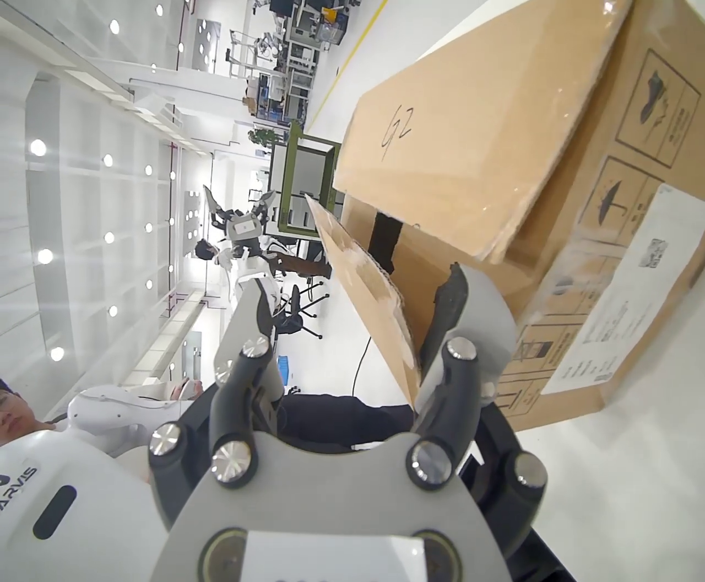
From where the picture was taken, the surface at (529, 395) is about 15.5 centimetres away.
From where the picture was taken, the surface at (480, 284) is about 9.4 centimetres away.
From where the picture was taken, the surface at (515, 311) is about 12.0 centimetres away.
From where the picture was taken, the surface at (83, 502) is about 31.0 centimetres away.
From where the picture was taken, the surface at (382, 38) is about 222.3 centimetres away.
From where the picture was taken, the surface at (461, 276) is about 10.1 centimetres away.
